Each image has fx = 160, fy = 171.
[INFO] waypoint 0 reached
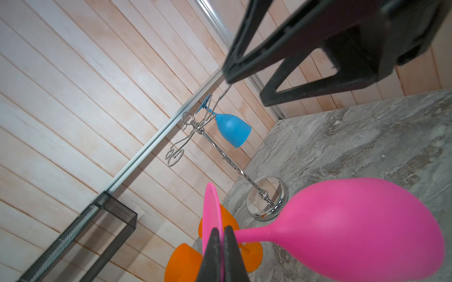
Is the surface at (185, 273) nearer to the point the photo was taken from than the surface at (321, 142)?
yep
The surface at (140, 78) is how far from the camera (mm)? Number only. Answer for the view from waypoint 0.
603
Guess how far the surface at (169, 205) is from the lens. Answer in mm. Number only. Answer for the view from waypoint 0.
636
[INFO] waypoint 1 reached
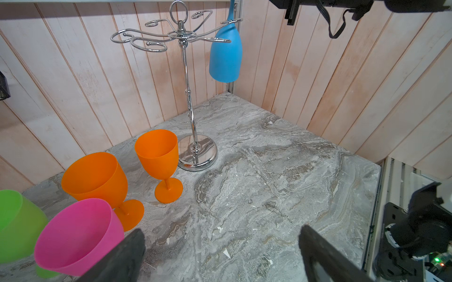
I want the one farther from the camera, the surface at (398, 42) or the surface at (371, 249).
surface at (398, 42)
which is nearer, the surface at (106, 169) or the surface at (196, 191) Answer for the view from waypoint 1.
surface at (106, 169)
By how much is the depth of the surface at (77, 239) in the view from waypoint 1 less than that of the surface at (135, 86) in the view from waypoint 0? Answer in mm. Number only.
353
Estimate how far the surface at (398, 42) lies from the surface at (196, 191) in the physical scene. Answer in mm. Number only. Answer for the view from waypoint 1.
699
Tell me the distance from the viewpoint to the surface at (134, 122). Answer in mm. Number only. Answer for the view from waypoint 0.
593
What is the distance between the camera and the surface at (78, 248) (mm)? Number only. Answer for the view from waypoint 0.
511
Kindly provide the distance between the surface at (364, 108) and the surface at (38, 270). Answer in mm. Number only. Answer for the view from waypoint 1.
970
